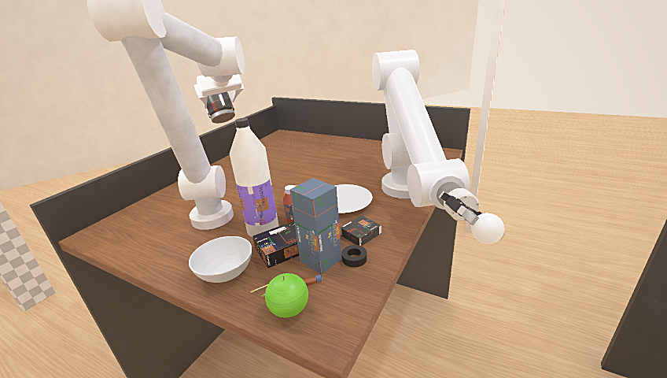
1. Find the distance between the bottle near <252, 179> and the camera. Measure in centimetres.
~82.7 centimeters
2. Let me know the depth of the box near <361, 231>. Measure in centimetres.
~85.6 centimeters
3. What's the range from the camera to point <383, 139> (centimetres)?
~104.5 centimeters
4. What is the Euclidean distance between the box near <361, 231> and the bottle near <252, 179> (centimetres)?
~29.8 centimeters
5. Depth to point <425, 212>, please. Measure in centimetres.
~96.2 centimeters
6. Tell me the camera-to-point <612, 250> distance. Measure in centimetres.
~195.4 centimeters
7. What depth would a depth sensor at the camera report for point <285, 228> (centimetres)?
~86.5 centimeters
